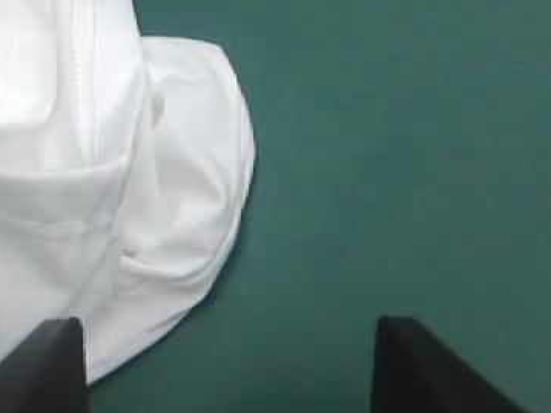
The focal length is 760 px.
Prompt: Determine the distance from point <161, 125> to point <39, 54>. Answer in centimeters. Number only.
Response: 4.9

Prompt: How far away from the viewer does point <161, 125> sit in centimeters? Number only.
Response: 24.5

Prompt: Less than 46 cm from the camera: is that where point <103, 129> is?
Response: Yes

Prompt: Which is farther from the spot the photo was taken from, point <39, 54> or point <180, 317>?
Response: point <180, 317>

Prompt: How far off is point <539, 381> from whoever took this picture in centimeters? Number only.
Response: 23.6

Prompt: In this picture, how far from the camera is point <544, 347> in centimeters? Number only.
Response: 23.9

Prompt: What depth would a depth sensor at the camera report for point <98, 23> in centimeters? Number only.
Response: 22.5

